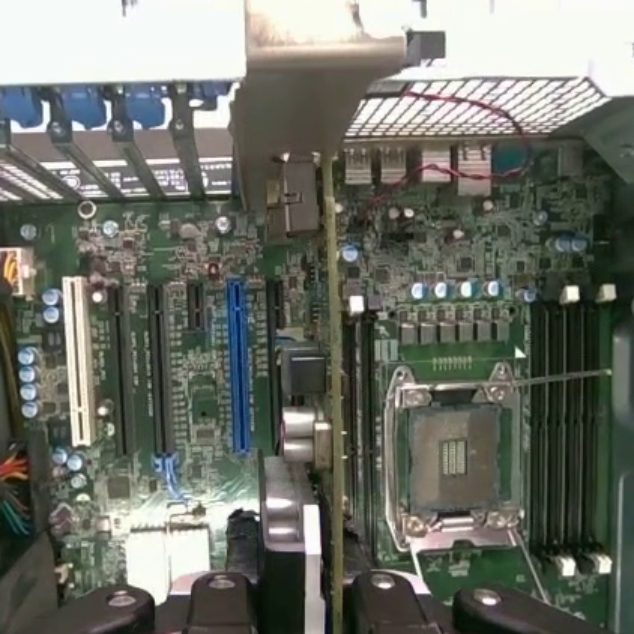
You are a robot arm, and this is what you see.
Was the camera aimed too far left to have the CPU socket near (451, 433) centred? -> yes
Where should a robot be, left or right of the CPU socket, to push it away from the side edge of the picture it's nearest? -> right
